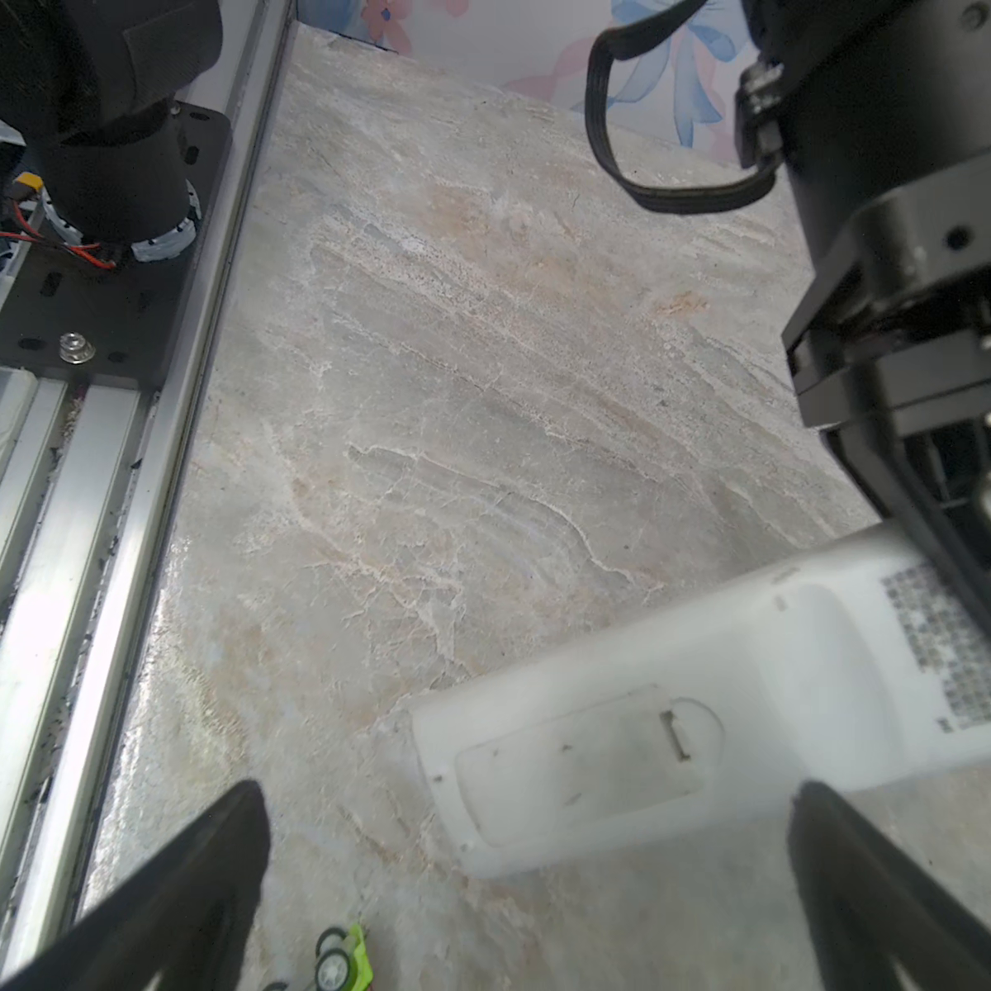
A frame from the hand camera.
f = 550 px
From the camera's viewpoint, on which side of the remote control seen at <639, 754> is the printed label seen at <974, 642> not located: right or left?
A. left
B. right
A. left
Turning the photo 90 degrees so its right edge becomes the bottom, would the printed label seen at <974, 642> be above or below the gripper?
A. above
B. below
B. below
